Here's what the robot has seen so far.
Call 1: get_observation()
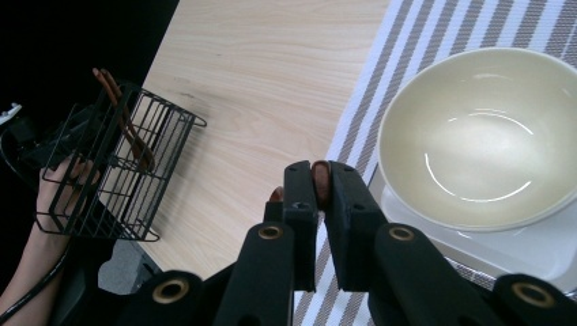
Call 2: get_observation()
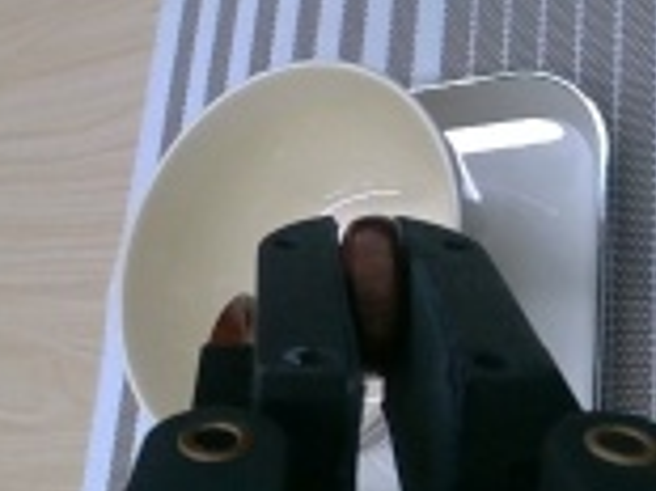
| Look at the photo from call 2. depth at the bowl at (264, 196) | 312 millimeters |
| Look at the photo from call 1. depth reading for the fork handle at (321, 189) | 102 millimeters |
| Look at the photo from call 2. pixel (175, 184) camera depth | 300 millimeters |
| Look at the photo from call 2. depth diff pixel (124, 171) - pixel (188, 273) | 109 millimeters |
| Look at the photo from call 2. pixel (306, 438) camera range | 78 millimeters |
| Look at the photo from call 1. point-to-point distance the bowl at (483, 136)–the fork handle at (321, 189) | 192 millimeters |
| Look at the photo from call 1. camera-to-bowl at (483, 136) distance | 229 millimeters |
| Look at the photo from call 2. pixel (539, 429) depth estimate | 77 millimeters |
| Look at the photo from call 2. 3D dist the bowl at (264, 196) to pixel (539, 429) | 241 millimeters |
